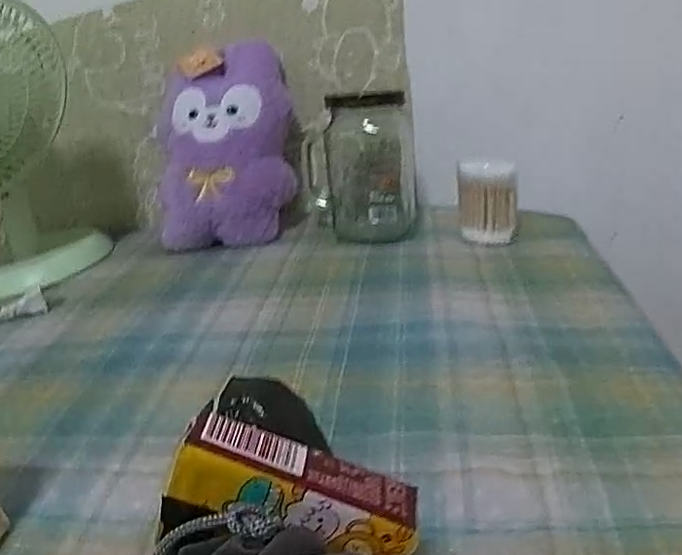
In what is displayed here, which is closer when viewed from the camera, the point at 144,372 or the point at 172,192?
the point at 144,372

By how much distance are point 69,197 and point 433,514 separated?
63.9 cm

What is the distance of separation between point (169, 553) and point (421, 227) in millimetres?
484

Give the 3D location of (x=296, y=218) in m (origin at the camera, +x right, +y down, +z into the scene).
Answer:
(-0.046, -0.063, 0.641)

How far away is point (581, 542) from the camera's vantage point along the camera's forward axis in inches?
8.10

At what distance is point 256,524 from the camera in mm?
153

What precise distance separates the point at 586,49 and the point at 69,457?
611 millimetres

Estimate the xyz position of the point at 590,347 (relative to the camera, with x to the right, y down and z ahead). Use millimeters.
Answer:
(157, 37, 355)

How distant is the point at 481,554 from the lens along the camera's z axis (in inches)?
8.09

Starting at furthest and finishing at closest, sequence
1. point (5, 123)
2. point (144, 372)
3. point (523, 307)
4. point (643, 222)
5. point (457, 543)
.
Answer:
point (643, 222)
point (5, 123)
point (523, 307)
point (144, 372)
point (457, 543)

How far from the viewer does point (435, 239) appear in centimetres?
56.5

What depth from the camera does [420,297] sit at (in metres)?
0.435

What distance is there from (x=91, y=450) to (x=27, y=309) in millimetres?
261

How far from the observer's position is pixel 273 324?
1.360ft

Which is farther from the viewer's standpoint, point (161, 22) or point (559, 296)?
point (161, 22)

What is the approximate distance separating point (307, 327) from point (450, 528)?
0.669ft

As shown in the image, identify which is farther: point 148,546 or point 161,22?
point 161,22

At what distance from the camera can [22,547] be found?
22.2 centimetres

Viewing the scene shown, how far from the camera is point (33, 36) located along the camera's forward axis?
1.557 ft

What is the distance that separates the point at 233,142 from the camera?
1.861 ft

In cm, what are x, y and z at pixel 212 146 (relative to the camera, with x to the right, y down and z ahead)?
(-12.0, -13.0, 56.6)

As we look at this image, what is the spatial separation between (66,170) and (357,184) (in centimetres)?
38.1

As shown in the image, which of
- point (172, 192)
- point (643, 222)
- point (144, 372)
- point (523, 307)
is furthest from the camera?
point (643, 222)
